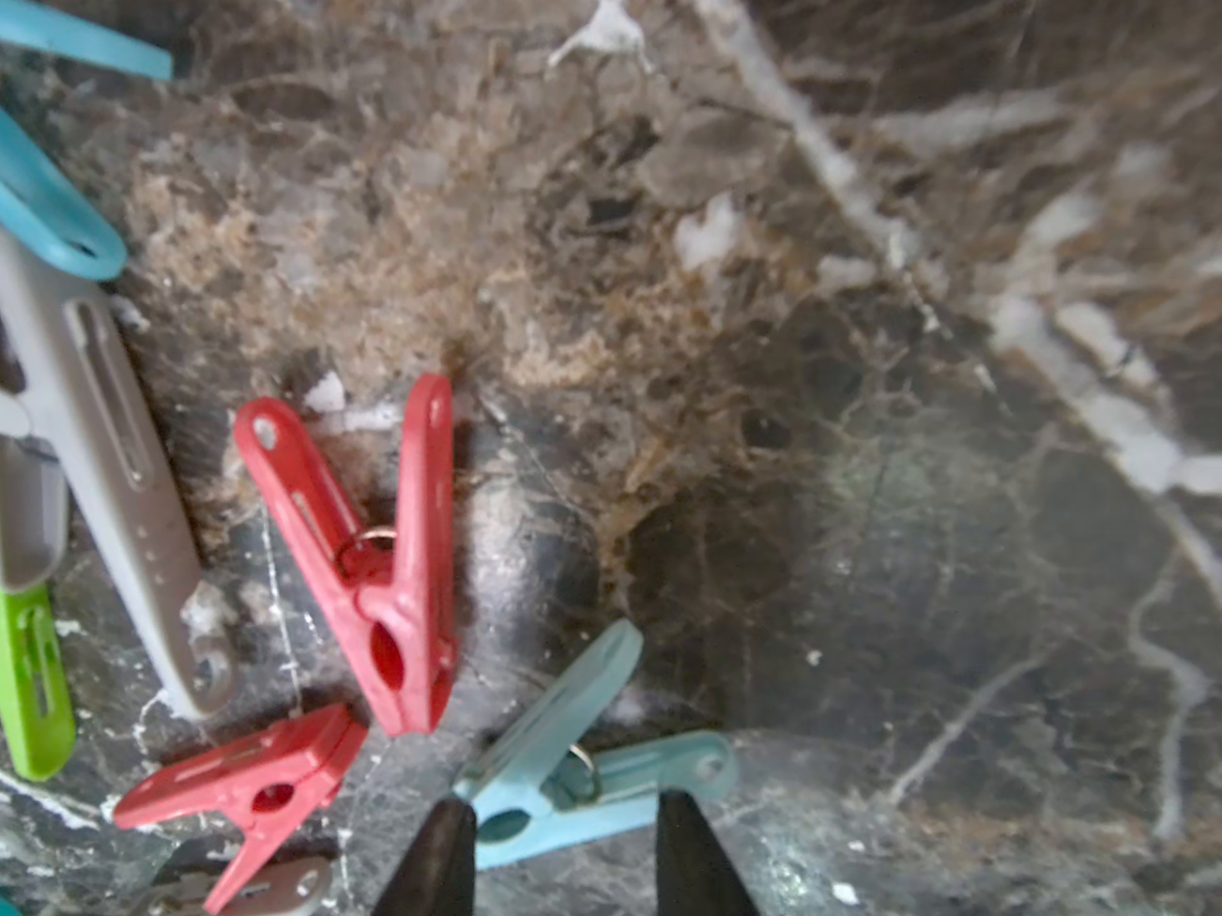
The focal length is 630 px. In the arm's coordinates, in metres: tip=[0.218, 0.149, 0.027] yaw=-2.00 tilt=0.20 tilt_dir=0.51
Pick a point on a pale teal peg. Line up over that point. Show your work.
Pale teal peg: at (548, 740)
Spot straight below the gripper: (577, 766)
Error right in the picture ≈ -0.005 m
Error up in the picture ≈ 0.008 m
Picture right, in the arm's axes = (cos(yaw), sin(yaw)) = (cos(-2.00), sin(-2.00)) = (-0.416, -0.909)
Picture up, in the arm's axes = (-sin(yaw), cos(yaw)) = (0.909, -0.416)
Move = error right · picture right + error up · picture up = -0.005 · (-0.416, -0.909) + 0.008 · (0.909, -0.416) = (0.009, 0.001) m
Goal = tip + move = (0.218, 0.149) + (0.009, 0.001) = (0.227, 0.150) m
Length of the move = √(0.009² + 0.001²) = 0.009 m
Lined up before the move (within 0.02 m)? 0.009 < 0.02, so yes
